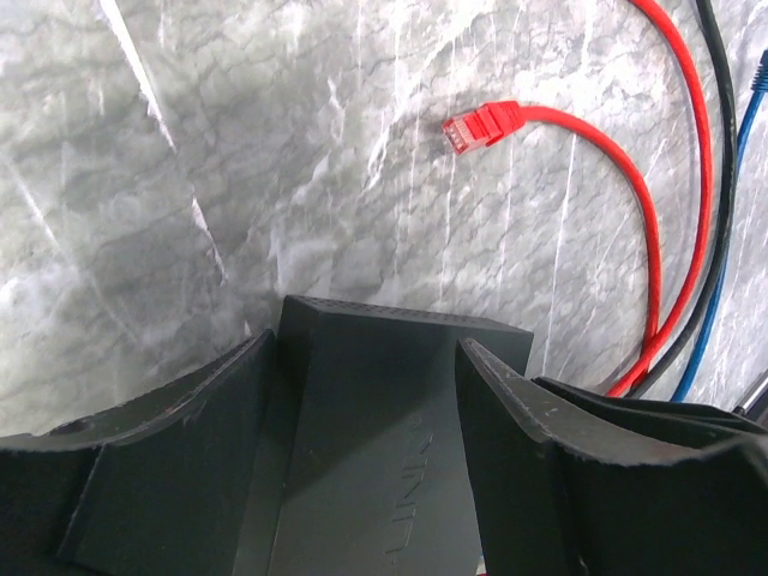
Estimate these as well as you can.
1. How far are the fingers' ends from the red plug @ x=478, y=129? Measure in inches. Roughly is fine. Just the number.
4
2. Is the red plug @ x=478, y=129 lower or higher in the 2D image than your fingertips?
higher
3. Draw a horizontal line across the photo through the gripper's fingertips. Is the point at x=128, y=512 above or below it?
below
